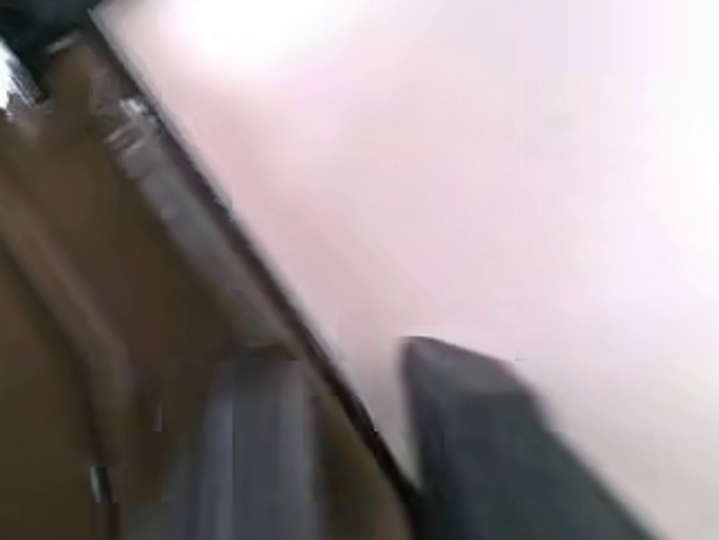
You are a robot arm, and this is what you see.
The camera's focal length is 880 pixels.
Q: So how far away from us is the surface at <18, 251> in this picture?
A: ~3.5 inches.
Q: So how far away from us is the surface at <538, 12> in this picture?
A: ~4.4 inches.
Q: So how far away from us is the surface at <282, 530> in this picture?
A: ~2.4 inches.
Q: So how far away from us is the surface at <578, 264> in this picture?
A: ~4.1 inches.
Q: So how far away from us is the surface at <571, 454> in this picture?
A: ~2.8 inches.
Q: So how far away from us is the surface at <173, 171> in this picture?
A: ~3.8 inches.
